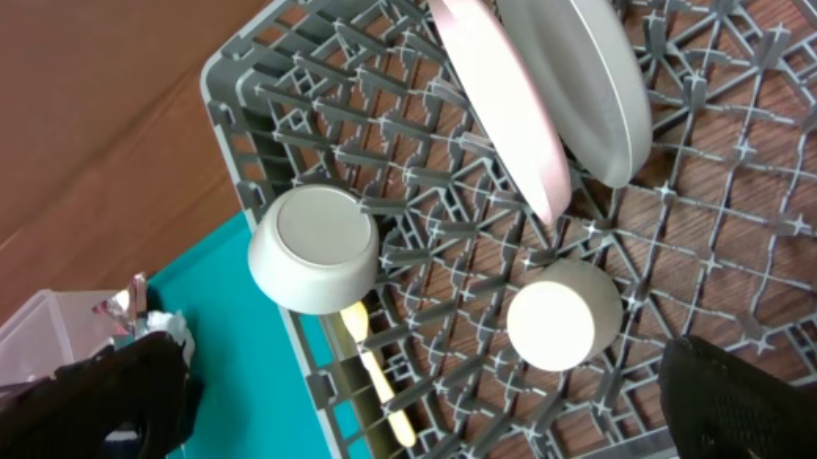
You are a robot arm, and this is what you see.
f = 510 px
Q: Ignore everything else; how wide is the cup at (311,249), in centimeters? Reply in plain English.
A: The physical width of the cup at (311,249) comes out to 10.9 centimeters.
Q: Any idea how far the grey rack at (756,241) is from the cup at (311,249), in centimeters? Reply in plain English.
A: The segment joining the grey rack at (756,241) and the cup at (311,249) has a length of 33.8 centimeters.
Q: The yellow spoon or the grey rack: which one is nearer the camera? Reply in plain English.
A: In the depth comparison of the yellow spoon and the grey rack, the closer one is the grey rack.
